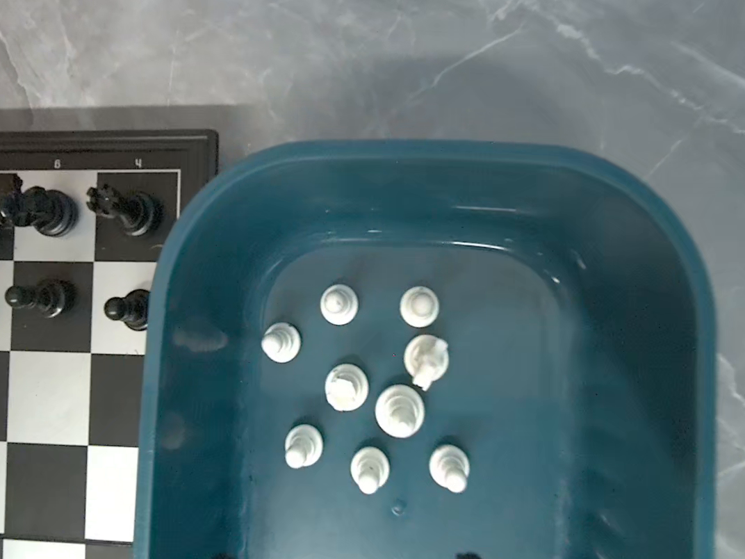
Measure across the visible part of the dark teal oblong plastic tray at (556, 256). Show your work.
True size ~ 16.3 cm
Opposite edges: (140, 440), (713, 443)
Size in the image = sqrt((713 - 140)**2 + (443 - 440)**2) = 573 px
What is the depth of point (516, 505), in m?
0.193
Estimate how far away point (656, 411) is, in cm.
14.5
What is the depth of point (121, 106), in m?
0.217
